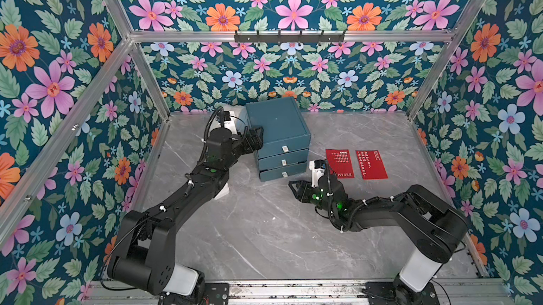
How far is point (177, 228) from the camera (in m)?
0.493
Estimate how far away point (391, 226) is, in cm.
56.7
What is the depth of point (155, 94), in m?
1.141
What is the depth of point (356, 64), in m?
1.068
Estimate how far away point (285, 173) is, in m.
0.973
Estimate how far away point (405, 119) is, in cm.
121.4
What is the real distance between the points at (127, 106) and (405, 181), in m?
1.110
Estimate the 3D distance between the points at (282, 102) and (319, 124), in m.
0.301
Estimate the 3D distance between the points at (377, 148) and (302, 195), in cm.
47.1
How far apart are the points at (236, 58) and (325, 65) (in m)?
0.366
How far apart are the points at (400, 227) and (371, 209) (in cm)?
14.1
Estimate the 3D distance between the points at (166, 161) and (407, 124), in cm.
107.7
